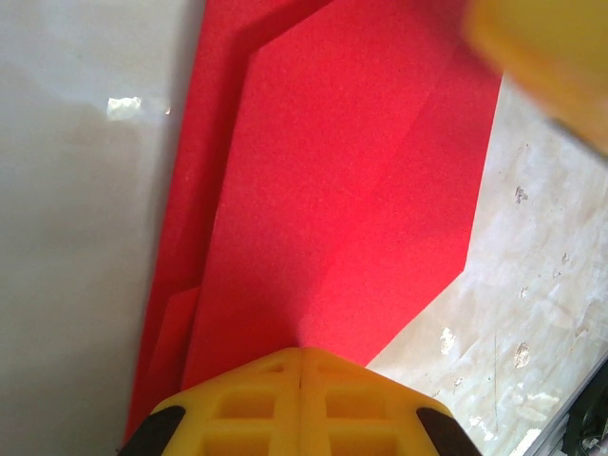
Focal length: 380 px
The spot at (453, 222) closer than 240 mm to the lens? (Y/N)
Y
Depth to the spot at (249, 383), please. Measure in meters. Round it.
It's roughly 0.07 m from the lens.
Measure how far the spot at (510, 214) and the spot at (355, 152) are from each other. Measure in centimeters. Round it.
The distance is about 9 cm.
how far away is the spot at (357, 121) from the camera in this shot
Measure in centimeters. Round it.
About 8 cm from the camera.
